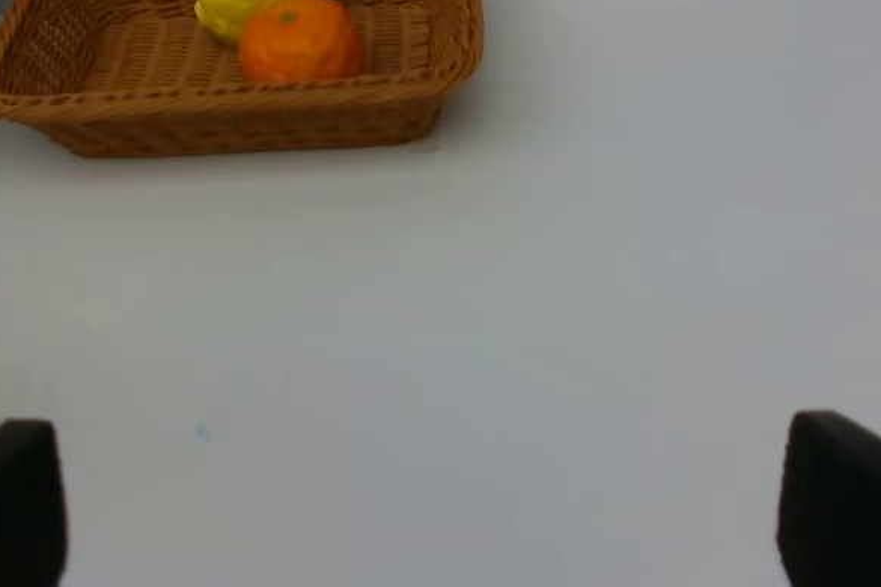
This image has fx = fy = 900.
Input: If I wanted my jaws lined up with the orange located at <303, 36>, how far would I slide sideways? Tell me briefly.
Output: 2.3 inches left, roughly.
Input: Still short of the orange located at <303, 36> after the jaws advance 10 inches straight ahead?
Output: yes
